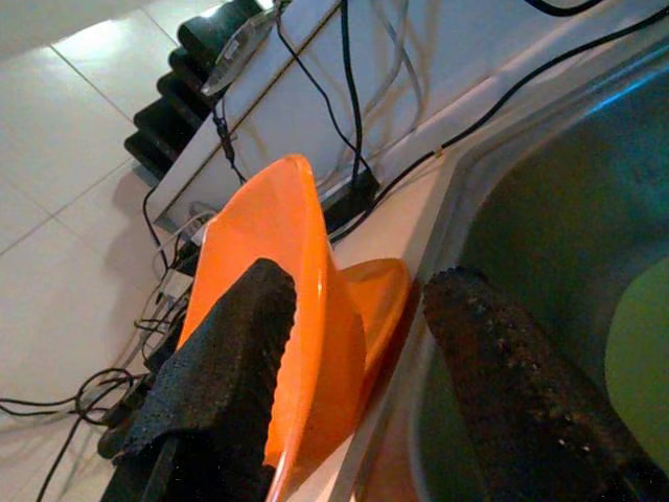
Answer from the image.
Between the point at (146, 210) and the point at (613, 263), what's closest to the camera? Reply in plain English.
Should be the point at (613, 263).
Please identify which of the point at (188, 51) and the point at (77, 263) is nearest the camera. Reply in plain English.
The point at (188, 51) is nearer.
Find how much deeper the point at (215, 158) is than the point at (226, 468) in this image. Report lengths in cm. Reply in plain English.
The point at (215, 158) sits 60.0 cm further back.
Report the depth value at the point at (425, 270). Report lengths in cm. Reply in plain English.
Maybe 32.4 cm.
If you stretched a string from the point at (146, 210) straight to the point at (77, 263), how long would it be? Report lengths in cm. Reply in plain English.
Close to 15.6 cm.
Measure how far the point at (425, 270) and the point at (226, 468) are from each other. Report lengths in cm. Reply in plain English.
I get 27.8 cm.
